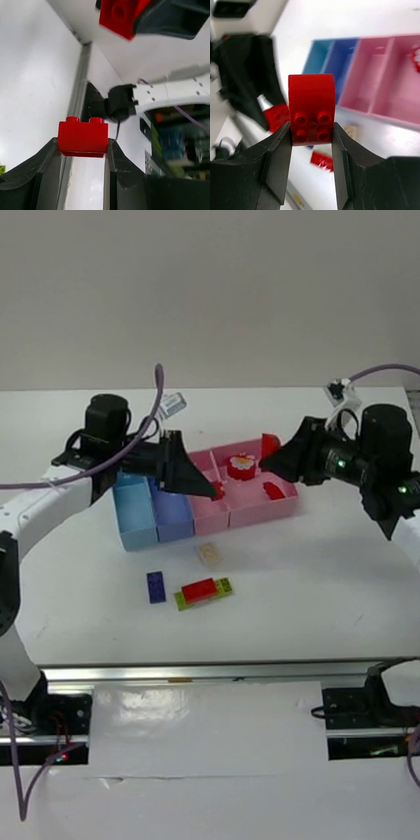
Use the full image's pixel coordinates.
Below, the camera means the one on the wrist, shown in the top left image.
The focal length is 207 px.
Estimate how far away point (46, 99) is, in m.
0.477
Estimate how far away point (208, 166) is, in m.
4.724
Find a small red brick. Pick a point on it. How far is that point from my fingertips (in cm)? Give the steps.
Where the fingertips would meet: at (78, 144), depth ≈ 14.9 cm
Small red brick: at (82, 137), depth ≈ 12.9 cm
Forward = object depth − fingertip depth = 12.9 − 14.9 = -2.0 cm
Right of the fingertips ≈ 0.3 cm
Down from the fingertips ≈ -0.6 cm
Total distance = √(forward² + right² + down²) = √((-2.0)² + 0.3² + (-0.6)²) = 2.1 cm
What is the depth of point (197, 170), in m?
4.851
